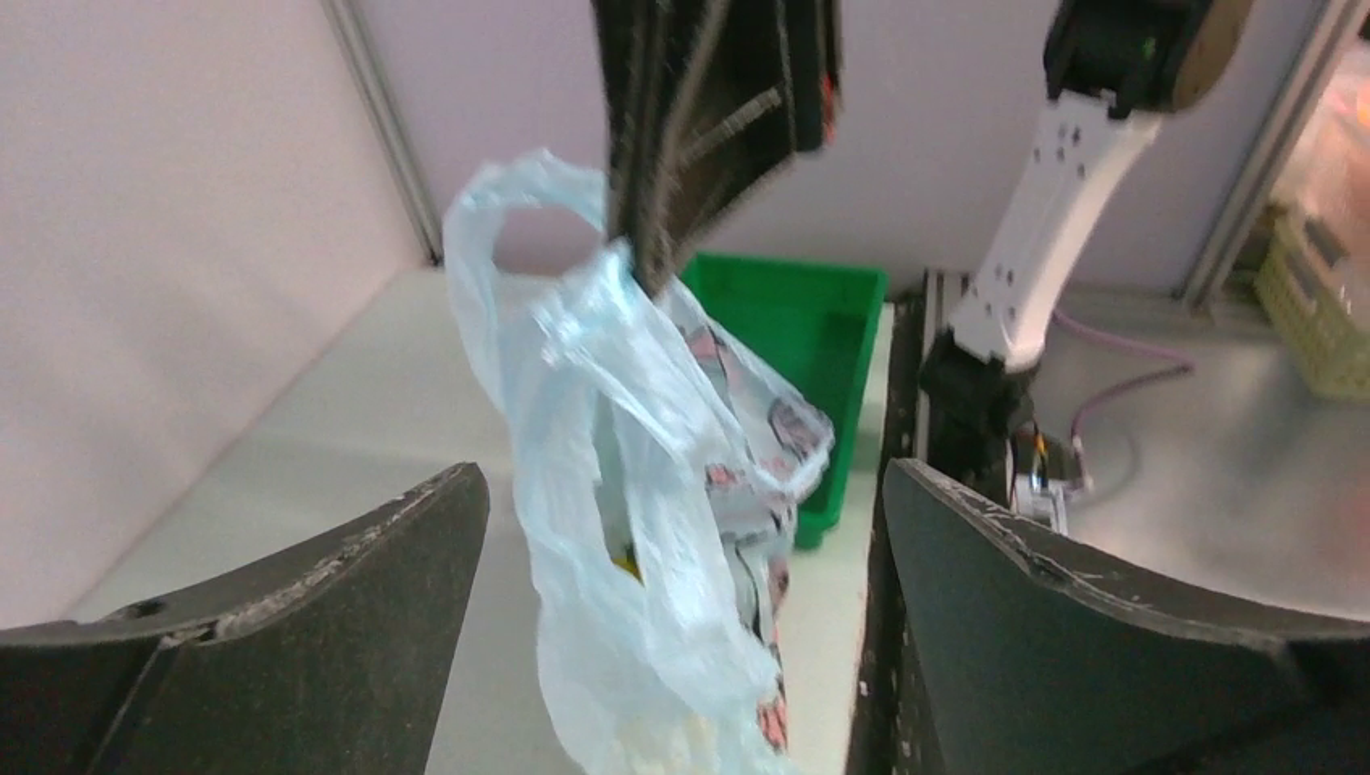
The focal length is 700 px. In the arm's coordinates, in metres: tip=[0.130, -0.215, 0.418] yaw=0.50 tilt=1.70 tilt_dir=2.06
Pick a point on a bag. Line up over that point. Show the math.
Bag: pixel (672, 448)
Going straight down, the gripper lands: below the image
Error right in the image ≈ -0.006 m
Error up in the image ≈ 0.035 m
Image right, in the arm's axes = (cos(yaw), sin(yaw)) = (cos(0.50), sin(0.50)) = (0.878, 0.479)
Image up, in the arm's axes = (-sin(yaw), cos(yaw)) = (-0.479, 0.878)
Move = error right × image right + error up × image up = -0.006 × (0.878, 0.479) + 0.035 × (-0.479, 0.878) = (-0.022, 0.028) m
Target = tip + move = (0.130, -0.215) + (-0.022, 0.028) = (0.108, -0.187) m
Length of the move = √((-0.022)² + 0.028²) = 0.036 m
Lined up to begin with (within 0.02 m)? 0.036 ≥ 0.02, so no
